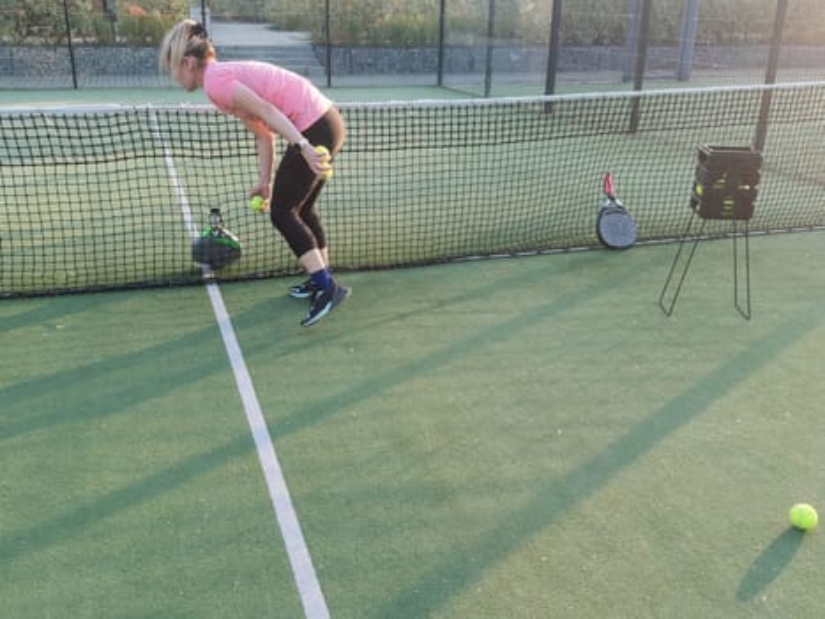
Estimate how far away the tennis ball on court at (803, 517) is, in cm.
344.3
